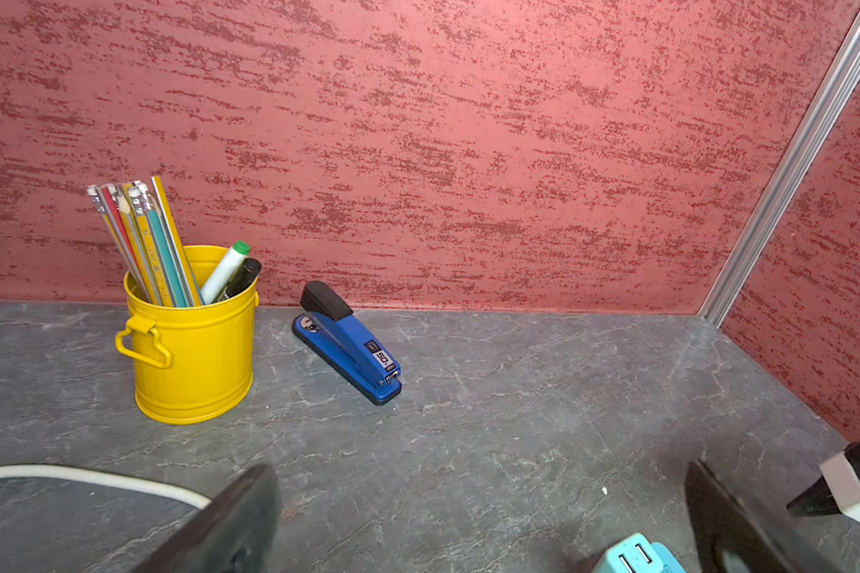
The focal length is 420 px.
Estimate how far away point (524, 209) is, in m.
0.60
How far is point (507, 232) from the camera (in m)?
0.61
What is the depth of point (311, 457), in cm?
36.4
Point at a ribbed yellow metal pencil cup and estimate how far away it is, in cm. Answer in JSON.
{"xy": [191, 345], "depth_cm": 32.9}
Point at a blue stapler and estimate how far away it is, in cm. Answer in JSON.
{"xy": [327, 328], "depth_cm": 45.4}
